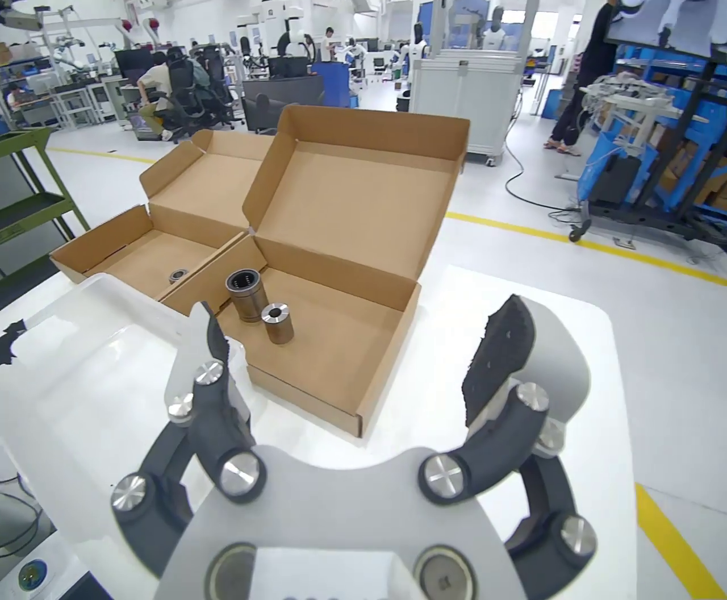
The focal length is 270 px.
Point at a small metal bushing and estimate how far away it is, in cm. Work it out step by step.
Pixel: (278, 321)
Opposite edges: (272, 303), (281, 344)
Size in the image = √((281 − 272)² + (344 − 303)²) = 42 px
Physical size ≈ 6.1 cm
Depth = focal length × physical size / size in the image = 270 × 6.1 / 42 = 39.2 cm
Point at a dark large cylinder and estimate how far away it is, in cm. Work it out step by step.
Pixel: (245, 295)
Opposite edges: (238, 270), (260, 320)
Size in the image = √((260 − 238)² + (320 − 270)²) = 55 px
Physical size ≈ 8.3 cm
Depth = focal length × physical size / size in the image = 270 × 8.3 / 55 = 40.7 cm
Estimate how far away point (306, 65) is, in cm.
345.9
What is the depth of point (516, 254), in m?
1.610
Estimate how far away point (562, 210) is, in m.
1.986
